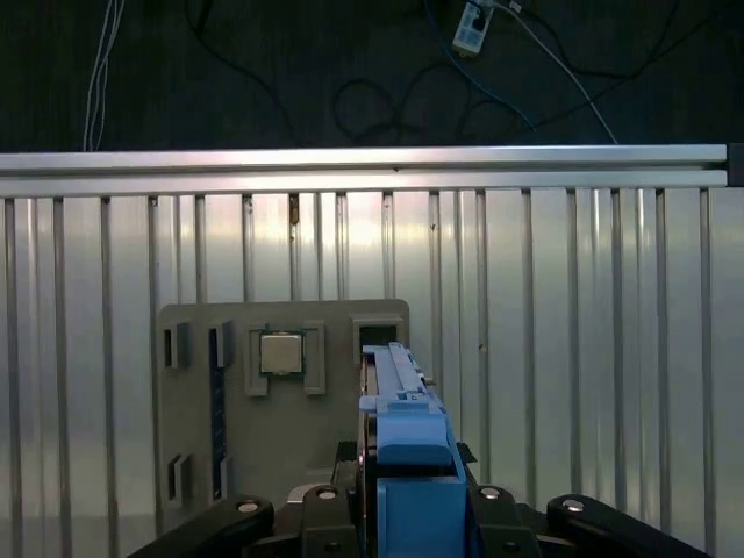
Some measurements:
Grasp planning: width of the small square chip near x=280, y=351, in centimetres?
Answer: 3.3 centimetres.
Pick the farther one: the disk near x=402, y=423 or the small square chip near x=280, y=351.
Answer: The small square chip.
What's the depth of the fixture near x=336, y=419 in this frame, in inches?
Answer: 15.1 inches.
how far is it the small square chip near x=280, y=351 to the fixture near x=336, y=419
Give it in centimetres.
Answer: 7.4 centimetres.
